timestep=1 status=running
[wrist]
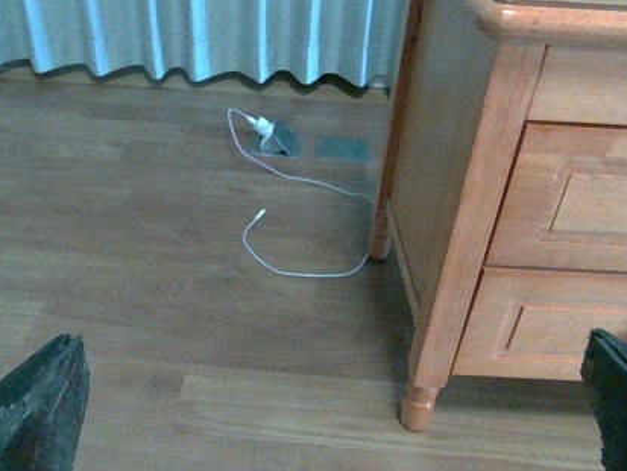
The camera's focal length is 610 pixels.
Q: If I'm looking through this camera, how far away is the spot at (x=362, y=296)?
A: Roughly 3.2 ft.
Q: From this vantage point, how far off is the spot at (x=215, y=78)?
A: About 5.5 ft from the camera.
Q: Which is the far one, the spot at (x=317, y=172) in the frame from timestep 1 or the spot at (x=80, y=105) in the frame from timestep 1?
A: Probably the spot at (x=80, y=105) in the frame from timestep 1.
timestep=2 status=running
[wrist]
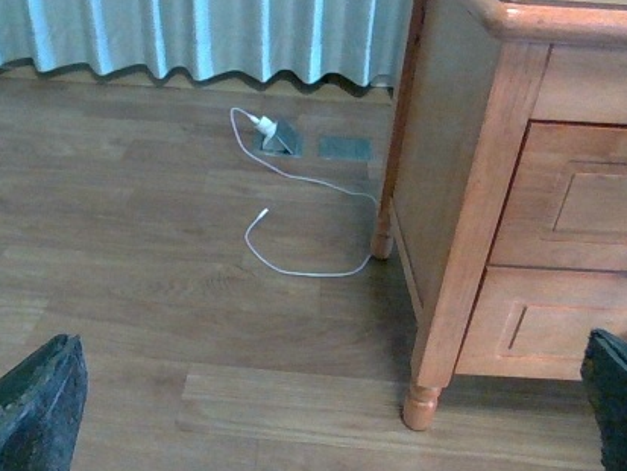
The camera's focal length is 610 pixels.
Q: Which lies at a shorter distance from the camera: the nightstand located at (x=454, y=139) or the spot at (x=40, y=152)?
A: I'd say the nightstand located at (x=454, y=139).
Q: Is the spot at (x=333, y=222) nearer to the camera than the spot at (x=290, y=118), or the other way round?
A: The spot at (x=333, y=222), it seems.
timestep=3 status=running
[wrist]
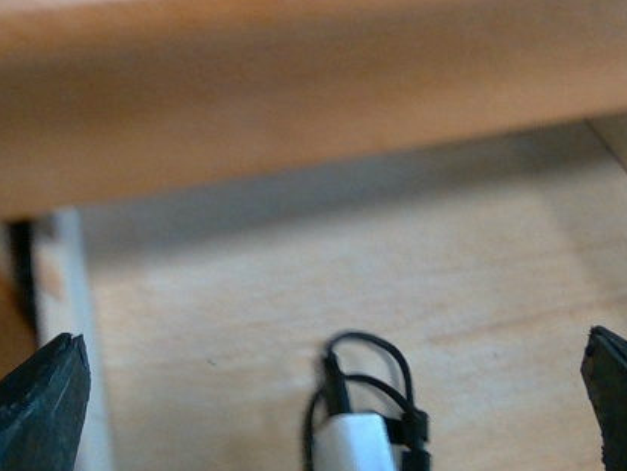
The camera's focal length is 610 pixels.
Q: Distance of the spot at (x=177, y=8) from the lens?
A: It's 0.4 ft away.
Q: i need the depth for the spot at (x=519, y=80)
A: Close to 0.7 ft.
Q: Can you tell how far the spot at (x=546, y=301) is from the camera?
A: The depth is 1.1 ft.
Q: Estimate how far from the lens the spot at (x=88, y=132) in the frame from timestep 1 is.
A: 4.5 ft.
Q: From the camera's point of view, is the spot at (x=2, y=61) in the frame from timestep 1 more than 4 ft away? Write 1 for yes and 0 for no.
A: 1
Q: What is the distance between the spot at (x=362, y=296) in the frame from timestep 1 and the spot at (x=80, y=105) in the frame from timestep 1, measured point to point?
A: About 3.1 ft.
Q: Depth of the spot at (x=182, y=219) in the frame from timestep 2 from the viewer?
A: Maybe 3.6 ft.
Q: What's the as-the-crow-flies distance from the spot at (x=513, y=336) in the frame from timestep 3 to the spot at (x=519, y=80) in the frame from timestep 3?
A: Looks like 0.5 ft.
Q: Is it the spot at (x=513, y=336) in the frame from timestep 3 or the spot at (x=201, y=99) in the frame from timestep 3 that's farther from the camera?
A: Probably the spot at (x=513, y=336) in the frame from timestep 3.
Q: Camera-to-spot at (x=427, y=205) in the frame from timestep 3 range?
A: Depth: 1.2 ft.
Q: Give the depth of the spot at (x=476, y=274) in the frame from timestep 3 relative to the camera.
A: Estimated at 1.1 ft.
